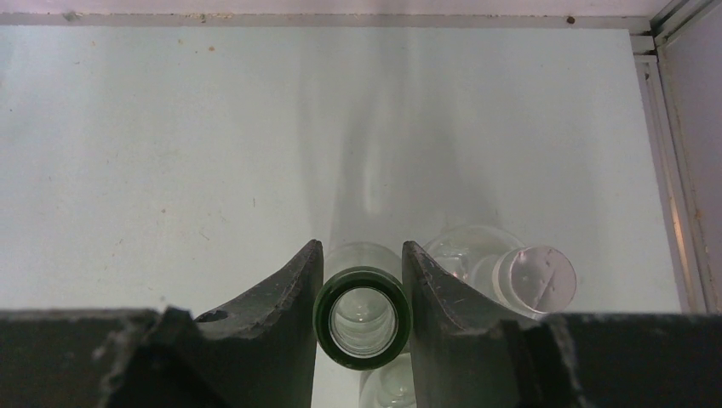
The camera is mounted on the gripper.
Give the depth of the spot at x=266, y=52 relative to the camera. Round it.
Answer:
About 47 centimeters.
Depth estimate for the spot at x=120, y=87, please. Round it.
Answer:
About 45 centimeters.
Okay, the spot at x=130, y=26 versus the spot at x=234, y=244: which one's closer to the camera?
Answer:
The spot at x=234, y=244.
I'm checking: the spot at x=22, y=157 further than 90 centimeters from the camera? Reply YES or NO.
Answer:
NO.
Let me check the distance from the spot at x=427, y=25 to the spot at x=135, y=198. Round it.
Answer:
About 42 centimeters.
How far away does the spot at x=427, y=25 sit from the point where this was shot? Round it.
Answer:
About 48 centimeters.
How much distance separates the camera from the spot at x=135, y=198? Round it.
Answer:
About 42 centimeters.
